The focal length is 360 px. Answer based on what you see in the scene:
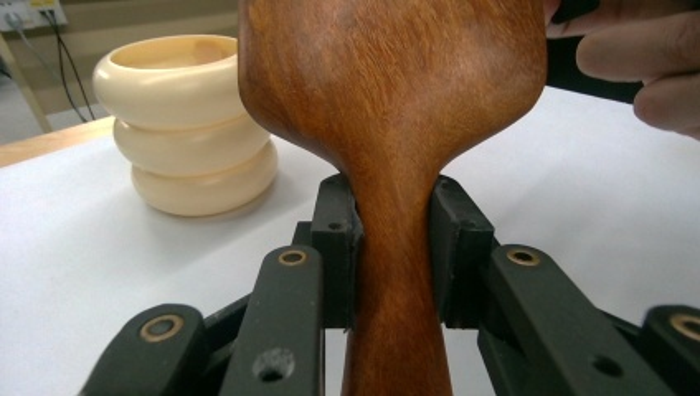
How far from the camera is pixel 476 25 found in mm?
79

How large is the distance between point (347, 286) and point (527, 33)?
69mm

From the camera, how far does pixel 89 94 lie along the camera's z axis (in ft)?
4.162

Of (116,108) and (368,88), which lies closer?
(368,88)

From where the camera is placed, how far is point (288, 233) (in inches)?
9.34

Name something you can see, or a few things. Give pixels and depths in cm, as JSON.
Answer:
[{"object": "wooden handle", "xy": [395, 273], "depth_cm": 8.0}]

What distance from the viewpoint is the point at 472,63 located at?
0.263ft

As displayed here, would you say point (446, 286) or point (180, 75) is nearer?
point (446, 286)

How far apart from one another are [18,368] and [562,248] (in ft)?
0.976

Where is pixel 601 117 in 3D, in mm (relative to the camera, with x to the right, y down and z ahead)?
(266, -85, 376)

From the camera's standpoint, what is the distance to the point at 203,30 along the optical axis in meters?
1.418

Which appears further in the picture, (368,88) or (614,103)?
(614,103)

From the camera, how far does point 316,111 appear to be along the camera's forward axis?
0.270 feet

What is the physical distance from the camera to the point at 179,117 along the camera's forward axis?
0.201 metres

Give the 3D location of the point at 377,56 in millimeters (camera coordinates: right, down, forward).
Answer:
(6, -32, 80)

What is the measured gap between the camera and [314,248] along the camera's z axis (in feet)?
0.239

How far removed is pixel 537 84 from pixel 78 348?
22.0 cm

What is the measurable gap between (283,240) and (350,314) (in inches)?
6.28
